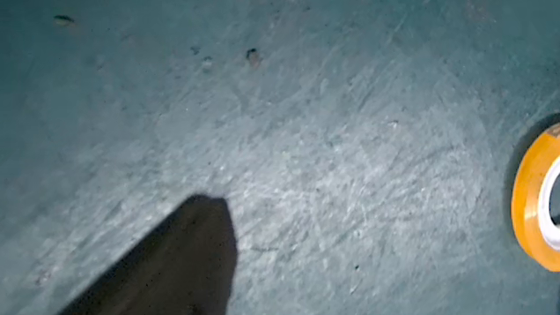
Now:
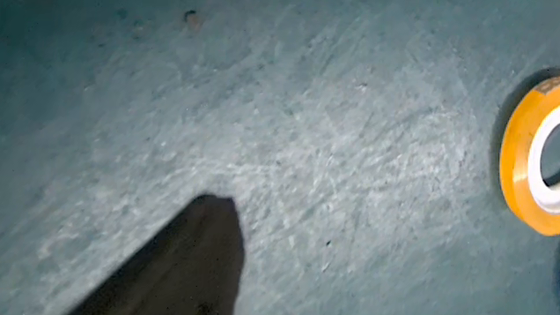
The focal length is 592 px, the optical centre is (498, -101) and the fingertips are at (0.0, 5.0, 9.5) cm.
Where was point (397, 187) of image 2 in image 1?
[419, 218]
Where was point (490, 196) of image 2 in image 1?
[502, 231]
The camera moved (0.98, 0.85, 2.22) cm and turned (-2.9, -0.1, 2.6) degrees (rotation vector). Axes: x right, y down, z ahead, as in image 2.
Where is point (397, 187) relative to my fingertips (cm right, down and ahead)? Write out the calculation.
Match in image 1: (419, 218)
Lens distortion: small
Corrected for the turn = (419, 218) rotated by (2.9, 0.1, -2.6) degrees = (436, 183)
Shift in x = 436 − 397 = 39 px
Pixels from centre = 436 − 498 = -62 px
Depth = (focal length × move right − pixels from centre × move ahead) / shift = (592 × 0.98 − (-62) × 2.22) / 39 = (580.16 − (-137.64)) / 39 = 717.8 / 39 = 18.4 cm
Right of the camera ≈ -3.2 cm
Down from the camera ≈ 8.4 cm
Offset = (right, down, depth) − fingertips = (-3.2, 8.4, 18.4) − (0.0, 5.0, 9.5) = (-3.2, 3.4, 8.9) cm
Would the fingertips close on that exact spot? no
